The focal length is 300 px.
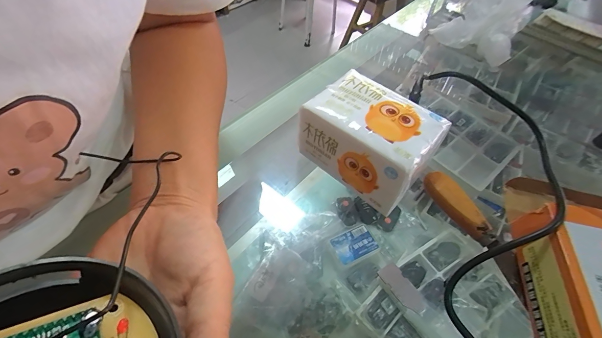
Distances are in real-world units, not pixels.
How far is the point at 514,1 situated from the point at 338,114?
401 mm

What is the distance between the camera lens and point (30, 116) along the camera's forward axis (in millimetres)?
137

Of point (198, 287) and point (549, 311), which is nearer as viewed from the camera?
point (198, 287)

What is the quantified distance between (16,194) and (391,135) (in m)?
0.251

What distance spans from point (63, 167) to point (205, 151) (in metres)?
0.082

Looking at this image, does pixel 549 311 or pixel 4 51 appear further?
pixel 549 311

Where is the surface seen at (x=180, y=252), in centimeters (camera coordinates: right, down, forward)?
(-5.7, 4.0, 14.0)

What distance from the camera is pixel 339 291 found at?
531 mm

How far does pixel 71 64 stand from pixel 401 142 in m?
0.221

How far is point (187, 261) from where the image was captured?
0.137 m

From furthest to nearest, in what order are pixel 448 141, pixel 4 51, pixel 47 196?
pixel 448 141
pixel 47 196
pixel 4 51

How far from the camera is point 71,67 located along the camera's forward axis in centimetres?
14.2

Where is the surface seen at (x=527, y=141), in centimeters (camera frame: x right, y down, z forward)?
(50.3, -6.1, 65.7)

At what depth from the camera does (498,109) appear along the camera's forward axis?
24.82 inches

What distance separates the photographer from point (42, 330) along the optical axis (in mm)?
99

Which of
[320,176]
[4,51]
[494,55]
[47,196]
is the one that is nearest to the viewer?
[4,51]

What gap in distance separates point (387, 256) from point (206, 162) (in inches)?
18.49

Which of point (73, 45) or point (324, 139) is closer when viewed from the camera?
point (73, 45)

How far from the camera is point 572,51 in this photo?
0.538 meters

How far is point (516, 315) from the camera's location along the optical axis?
45.7 cm

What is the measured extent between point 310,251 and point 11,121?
1.609 feet

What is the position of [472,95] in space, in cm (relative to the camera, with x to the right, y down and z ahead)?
(38.7, -16.5, 66.6)

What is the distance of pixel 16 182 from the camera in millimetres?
153
